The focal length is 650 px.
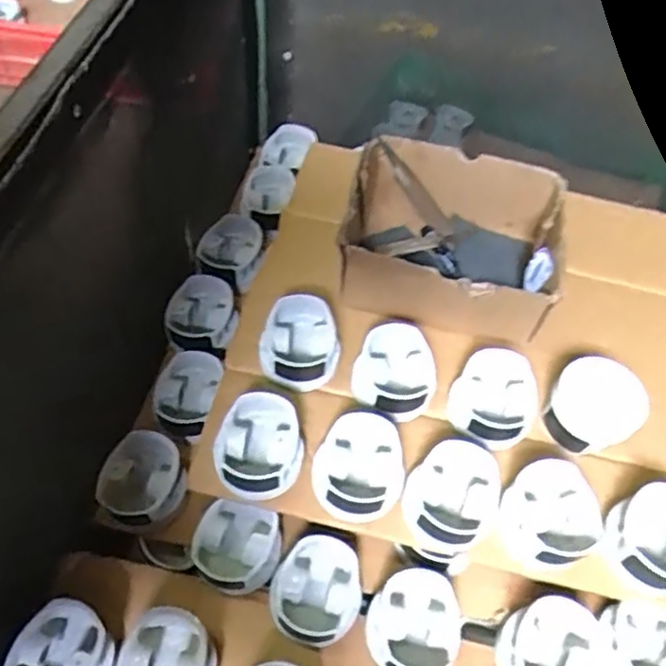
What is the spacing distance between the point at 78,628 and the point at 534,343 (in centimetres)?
47.9

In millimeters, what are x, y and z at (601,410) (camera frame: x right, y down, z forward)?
(237, 68, 577)

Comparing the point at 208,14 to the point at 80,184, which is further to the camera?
the point at 208,14

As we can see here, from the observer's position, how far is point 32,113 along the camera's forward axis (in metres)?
0.365

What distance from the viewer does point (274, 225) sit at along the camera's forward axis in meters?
0.741

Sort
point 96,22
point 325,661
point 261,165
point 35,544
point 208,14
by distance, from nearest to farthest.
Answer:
point 96,22, point 35,544, point 325,661, point 208,14, point 261,165

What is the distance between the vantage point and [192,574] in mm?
569

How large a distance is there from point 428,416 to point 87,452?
0.301 meters

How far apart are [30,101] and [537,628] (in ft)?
1.739

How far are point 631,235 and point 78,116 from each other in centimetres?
62.8

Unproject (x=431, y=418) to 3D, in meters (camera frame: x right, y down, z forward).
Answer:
(0.092, 0.079, 0.605)

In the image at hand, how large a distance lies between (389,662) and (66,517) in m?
0.280

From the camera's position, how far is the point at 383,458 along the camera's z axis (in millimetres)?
554

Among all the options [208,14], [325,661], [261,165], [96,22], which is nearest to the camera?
[96,22]

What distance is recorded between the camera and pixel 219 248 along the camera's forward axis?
73.0 centimetres

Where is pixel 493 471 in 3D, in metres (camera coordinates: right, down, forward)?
(0.132, 0.114, 0.535)

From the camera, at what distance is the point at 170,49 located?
0.546 meters

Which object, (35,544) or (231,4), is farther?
(231,4)

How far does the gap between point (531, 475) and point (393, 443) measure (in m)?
0.115

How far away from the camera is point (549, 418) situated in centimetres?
59.4

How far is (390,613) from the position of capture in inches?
20.77

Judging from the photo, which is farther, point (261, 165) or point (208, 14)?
point (261, 165)

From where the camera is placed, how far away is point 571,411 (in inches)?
22.95
